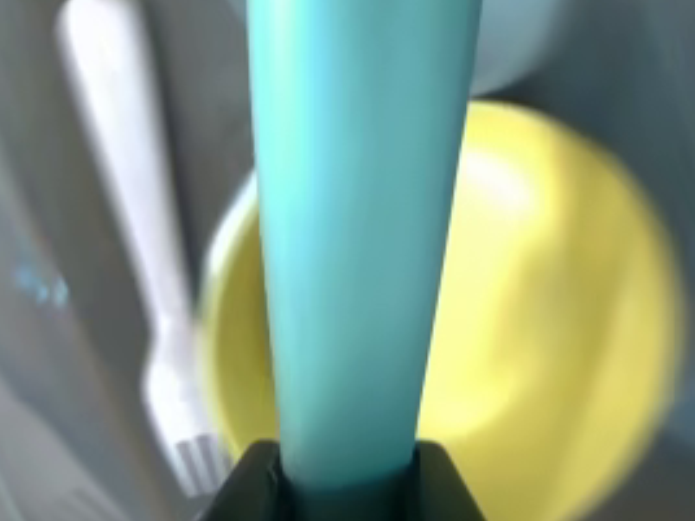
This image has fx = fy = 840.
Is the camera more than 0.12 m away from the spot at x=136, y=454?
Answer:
Yes.
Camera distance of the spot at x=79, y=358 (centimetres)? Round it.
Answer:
27 cm.
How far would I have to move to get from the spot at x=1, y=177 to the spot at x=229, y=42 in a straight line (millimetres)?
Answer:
80 mm.
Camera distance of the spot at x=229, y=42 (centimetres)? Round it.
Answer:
25 cm.
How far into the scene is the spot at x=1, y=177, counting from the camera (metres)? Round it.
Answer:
0.25 m.
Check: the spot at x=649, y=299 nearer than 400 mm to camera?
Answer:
Yes.
